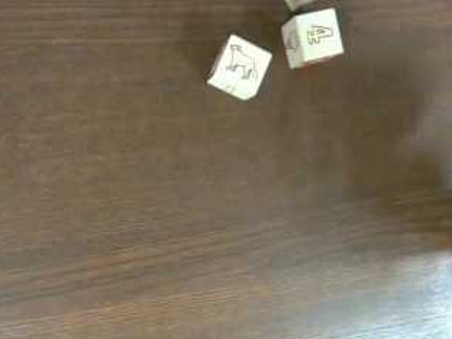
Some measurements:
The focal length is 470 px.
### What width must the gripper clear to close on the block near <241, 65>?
I'd estimate 3.2 centimetres.

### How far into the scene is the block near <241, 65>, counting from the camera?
30.3 centimetres.

